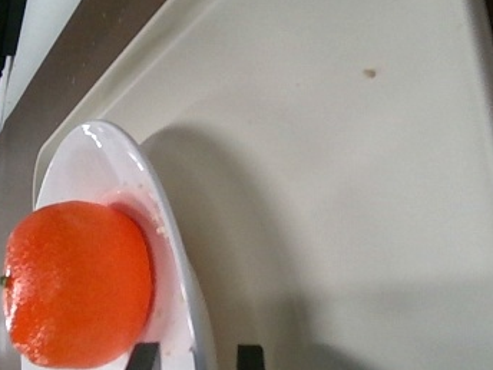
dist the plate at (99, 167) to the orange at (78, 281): 2.4 inches
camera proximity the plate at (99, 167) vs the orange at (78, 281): the orange
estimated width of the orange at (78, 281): 2.4 inches
